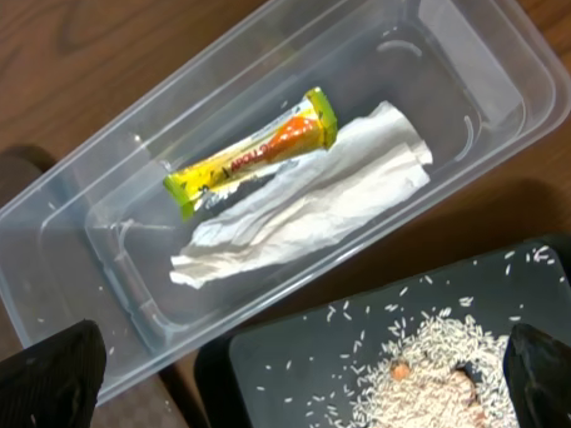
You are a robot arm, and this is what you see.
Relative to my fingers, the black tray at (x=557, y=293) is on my right.
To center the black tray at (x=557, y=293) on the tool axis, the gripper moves 17.1 cm to the right and 9.1 cm down.
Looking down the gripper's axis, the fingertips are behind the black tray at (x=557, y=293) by 15.1 cm.
